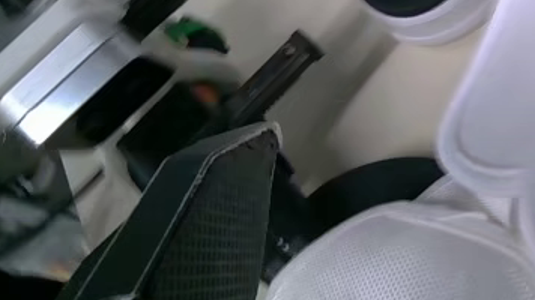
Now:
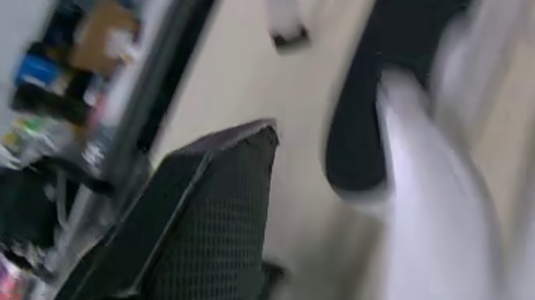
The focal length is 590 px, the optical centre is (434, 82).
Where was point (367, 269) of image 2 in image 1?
[369, 83]
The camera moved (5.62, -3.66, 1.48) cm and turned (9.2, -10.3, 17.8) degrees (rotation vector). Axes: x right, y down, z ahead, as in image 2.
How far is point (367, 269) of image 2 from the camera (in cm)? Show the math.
In image 1: (369, 83)
Lens distortion: small
With the camera's turn undone = (369, 83) rotated by (-9.2, 10.3, -17.8) degrees = (492, 181)
Parallax in x = 492 - 367 = 125 px
Pixels from centre = 492 - 434 = 58 px
Depth = (focal length * move right - pixels from centre * move ahead) / parallax = (590 * 5.62 - 58 * 1.48) / 125 = (3315.8 - 85.84) / 125 = 3229.96 / 125 = 25.8 cm
